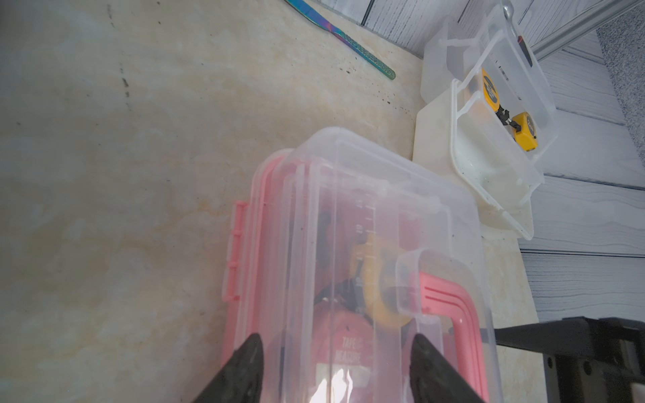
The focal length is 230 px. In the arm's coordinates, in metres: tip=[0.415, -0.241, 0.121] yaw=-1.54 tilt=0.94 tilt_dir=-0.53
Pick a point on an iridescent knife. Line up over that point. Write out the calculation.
Iridescent knife: pixel (377, 62)
Going straight down, the gripper lands at: (249, 312)
Offset right in the picture ≈ 0.158 m
Offset up in the picture ≈ 0.321 m
Picture right, in the arm's axes = (cos(yaw), sin(yaw)) = (cos(-1.54), sin(-1.54)) = (0.031, -1.000)
Picture up, in the arm's axes = (-sin(yaw), cos(yaw)) = (1.000, 0.031)
Move = offset right × picture right + offset up × picture up = 0.158 × (0.031, -1.000) + 0.321 × (1.000, 0.031) = (0.326, -0.148) m
New position = tip + move = (0.415, -0.241) + (0.326, -0.148) = (0.741, -0.389) m
Length of the move = √(0.326² + (-0.148)²) = 0.358 m
Already lined up (within 0.02 m)? 0.358 ≥ 0.02, so no
